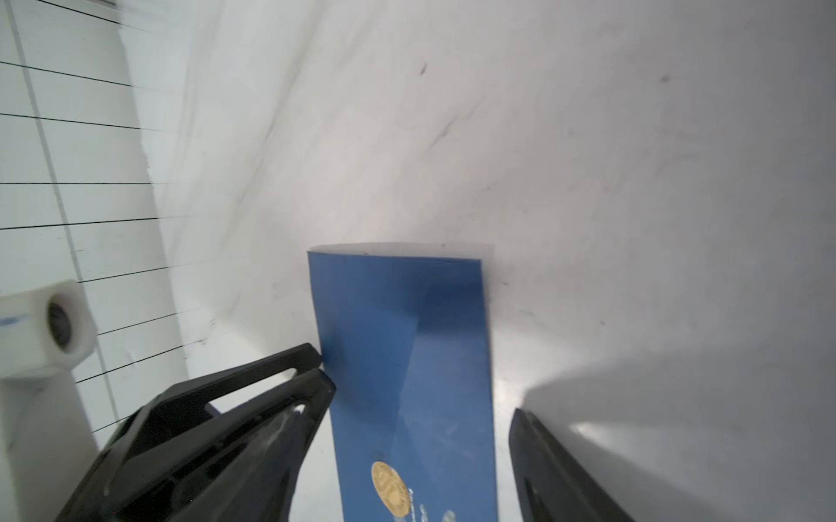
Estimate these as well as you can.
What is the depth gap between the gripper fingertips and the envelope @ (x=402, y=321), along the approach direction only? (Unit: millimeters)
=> 42 mm
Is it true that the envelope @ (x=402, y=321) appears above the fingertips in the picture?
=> yes
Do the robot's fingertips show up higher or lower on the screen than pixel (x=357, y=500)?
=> higher
